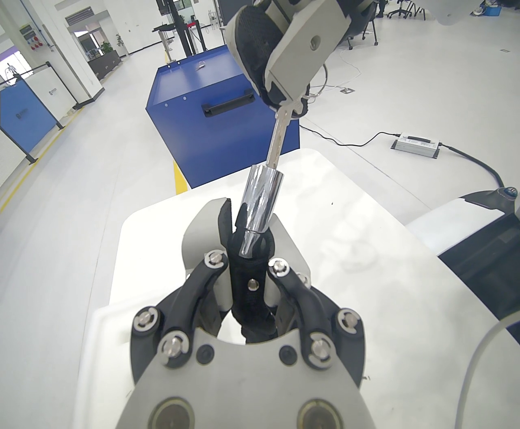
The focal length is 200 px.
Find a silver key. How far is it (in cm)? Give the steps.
Position in the image: (279, 135)
Edge pixels: (271, 167), (285, 107)
Size in the image = sqrt((285 - 271)^2 + (167 - 107)^2) = 62 px
True size: about 3.6 cm
Depth = focal length * true size / size in the image = 200 * 3.6 / 62 = 11.6 cm
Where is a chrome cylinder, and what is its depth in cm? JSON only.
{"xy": [258, 202], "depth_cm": 11.3}
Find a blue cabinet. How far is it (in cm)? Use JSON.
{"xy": [219, 101], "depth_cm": 50.4}
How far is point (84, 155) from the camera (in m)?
2.561
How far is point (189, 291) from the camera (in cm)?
8.0
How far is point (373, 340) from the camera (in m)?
0.260
